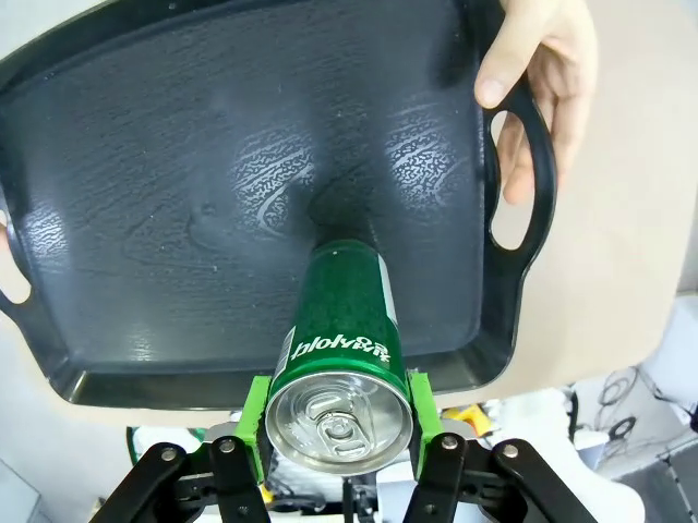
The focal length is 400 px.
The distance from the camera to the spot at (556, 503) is 0.08 m.
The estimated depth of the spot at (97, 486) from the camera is 2.49 m.
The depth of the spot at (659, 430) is 2.24 m.
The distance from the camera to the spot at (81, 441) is 2.16 m.
